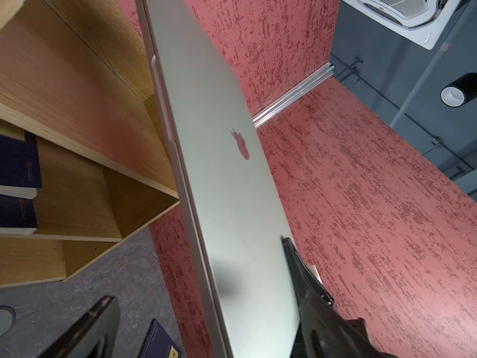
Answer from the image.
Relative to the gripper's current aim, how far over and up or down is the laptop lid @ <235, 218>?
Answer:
right by 17 millimeters, up by 6 millimeters
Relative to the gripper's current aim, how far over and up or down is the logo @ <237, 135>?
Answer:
right by 29 millimeters, up by 33 millimeters
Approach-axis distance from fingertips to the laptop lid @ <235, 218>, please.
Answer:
53 millimeters
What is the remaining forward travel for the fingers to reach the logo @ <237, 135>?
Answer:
151 millimeters
